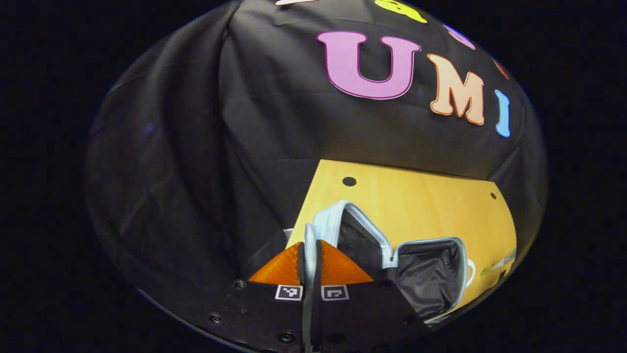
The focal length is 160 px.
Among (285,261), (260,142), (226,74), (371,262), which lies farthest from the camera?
(260,142)

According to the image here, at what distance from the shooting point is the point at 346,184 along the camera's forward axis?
0.564 m

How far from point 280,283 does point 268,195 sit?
82.1 cm

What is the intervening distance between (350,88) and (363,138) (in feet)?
0.731

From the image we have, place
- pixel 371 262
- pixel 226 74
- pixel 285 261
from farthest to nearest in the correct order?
1. pixel 226 74
2. pixel 371 262
3. pixel 285 261

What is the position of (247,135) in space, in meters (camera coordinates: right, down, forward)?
(-0.287, -0.219, 0.616)

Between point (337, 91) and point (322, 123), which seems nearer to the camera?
point (337, 91)

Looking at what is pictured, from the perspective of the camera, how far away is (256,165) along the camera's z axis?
73.7 cm

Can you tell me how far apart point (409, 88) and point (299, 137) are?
1.571 feet

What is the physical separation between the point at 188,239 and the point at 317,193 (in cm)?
51.6

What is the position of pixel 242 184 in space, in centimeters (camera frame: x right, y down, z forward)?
(-34.4, 2.6, 71.3)

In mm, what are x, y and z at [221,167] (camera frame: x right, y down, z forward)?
(-391, -56, 589)

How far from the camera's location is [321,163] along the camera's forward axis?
675 mm

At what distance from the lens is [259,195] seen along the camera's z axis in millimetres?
822

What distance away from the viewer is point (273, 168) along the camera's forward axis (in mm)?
746

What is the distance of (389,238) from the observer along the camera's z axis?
0.373 metres

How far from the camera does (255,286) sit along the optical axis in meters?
0.064

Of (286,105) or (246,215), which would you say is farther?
(246,215)

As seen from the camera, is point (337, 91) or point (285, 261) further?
point (337, 91)

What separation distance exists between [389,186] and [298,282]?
550 millimetres

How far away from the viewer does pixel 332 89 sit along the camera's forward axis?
0.437 metres

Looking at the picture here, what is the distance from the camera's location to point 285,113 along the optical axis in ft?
1.776

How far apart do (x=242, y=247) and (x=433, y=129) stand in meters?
1.077
